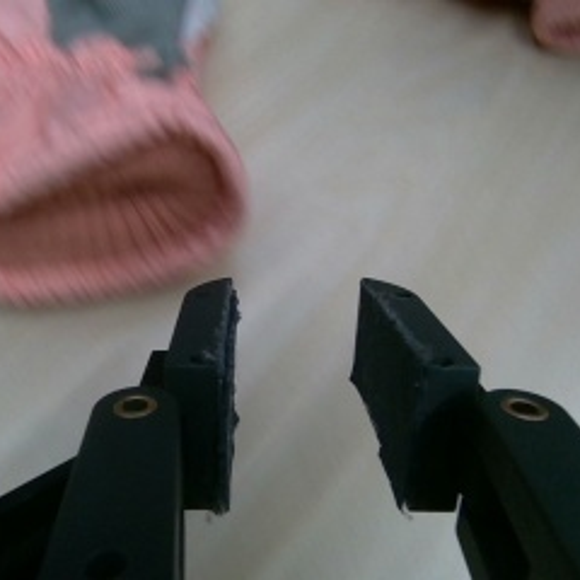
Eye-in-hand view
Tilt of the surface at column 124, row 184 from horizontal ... 82°
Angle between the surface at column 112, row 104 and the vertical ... 74°
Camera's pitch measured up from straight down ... 28°
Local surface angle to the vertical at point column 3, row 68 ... 85°
